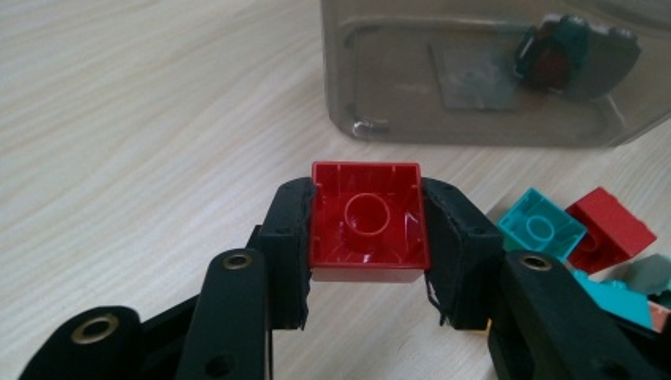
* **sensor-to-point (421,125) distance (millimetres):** 219
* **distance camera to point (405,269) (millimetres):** 92
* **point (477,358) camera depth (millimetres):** 155
